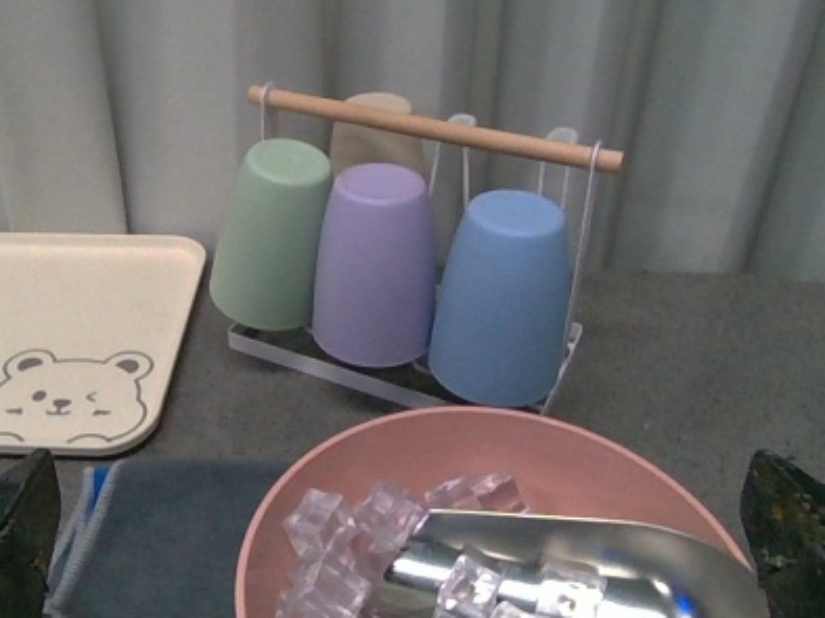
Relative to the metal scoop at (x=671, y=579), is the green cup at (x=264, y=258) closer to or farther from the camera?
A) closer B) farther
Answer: B
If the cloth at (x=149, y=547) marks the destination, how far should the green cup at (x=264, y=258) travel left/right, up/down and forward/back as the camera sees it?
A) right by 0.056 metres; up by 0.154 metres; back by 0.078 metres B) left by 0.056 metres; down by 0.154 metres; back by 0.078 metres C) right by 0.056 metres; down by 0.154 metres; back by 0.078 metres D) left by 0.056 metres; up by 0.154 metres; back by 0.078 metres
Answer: B
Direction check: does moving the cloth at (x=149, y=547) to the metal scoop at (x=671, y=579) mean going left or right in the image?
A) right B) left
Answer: A
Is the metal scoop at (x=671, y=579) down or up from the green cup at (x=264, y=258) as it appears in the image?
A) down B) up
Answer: A
